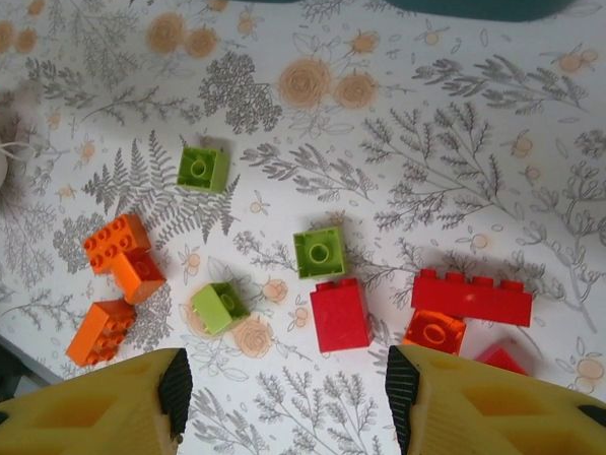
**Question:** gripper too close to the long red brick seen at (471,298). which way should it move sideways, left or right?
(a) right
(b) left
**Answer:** b

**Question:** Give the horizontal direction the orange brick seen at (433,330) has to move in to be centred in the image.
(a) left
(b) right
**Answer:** a

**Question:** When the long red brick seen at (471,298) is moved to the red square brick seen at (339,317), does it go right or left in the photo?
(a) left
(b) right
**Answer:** a

